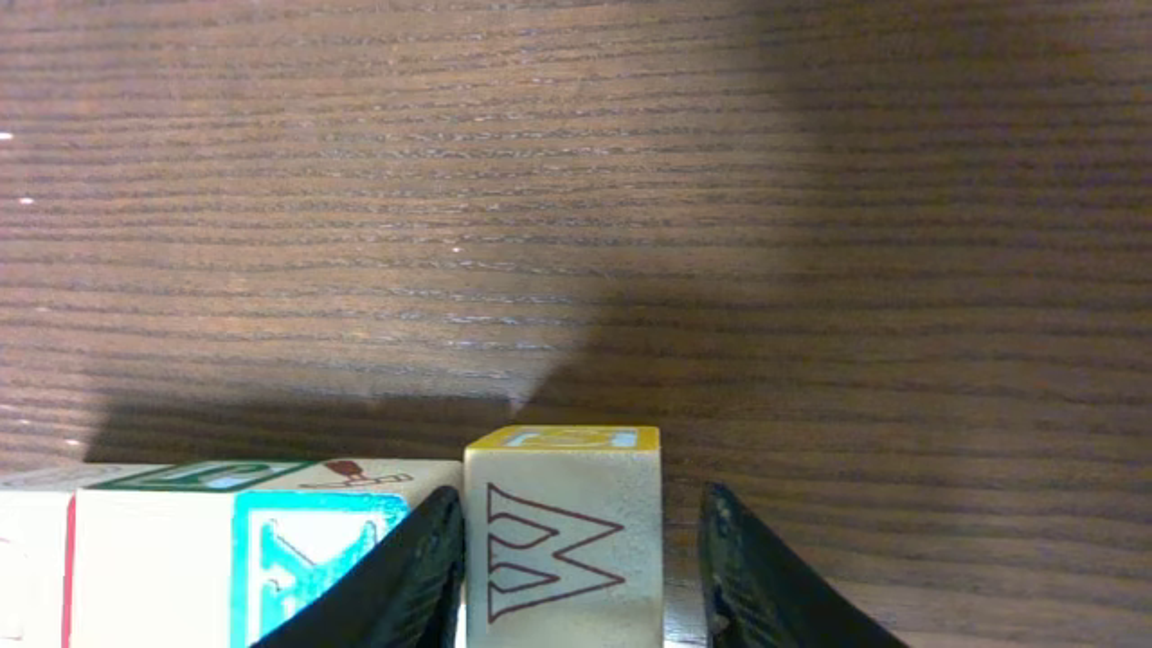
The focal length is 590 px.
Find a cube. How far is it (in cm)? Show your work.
Position in the image: (562, 479)
Edges: (468, 537), (661, 537)
Size in the image = 661 − 468 = 193 px
Actual size ≈ 2.8 cm
Depth = focal length × actual size / size in the image = 590 × 2.8 / 193 = 8.6 cm
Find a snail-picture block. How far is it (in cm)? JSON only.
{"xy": [38, 492], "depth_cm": 9.7}
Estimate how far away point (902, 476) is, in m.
0.107
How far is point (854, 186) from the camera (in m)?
0.111
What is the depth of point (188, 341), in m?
0.128
